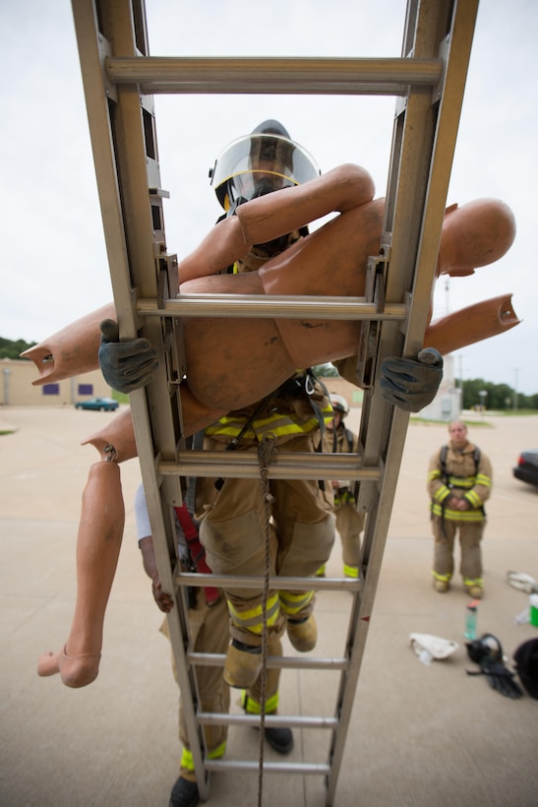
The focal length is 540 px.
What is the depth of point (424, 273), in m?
0.930
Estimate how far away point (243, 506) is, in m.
1.475
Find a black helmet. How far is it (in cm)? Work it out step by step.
Pixel: (261, 165)
Endpoints: (211, 184), (304, 149)
Apparent size = sqrt((304 - 211)**2 + (184 - 149)**2) = 99 px
True size ~ 24.9 cm
Distance = focal length * true size / apparent size = 540 * 24.9 / 99 = 135.8 cm
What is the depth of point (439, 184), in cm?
88.8
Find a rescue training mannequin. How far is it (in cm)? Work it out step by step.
Pixel: (284, 277)
Endpoints: (40, 383), (512, 225)
Apparent size = sqrt((512 - 40)**2 + (383 - 225)**2) = 498 px
True size ~ 100.7 cm
Distance = focal length * true size / apparent size = 540 * 100.7 / 498 = 109.2 cm
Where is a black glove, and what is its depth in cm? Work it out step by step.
Pixel: (125, 359)
Endpoints: (100, 324), (145, 386)
Apparent size = sqrt((145 - 100)**2 + (386 - 324)**2) = 77 px
True size ~ 13.7 cm
Distance = focal length * true size / apparent size = 540 * 13.7 / 77 = 96.1 cm
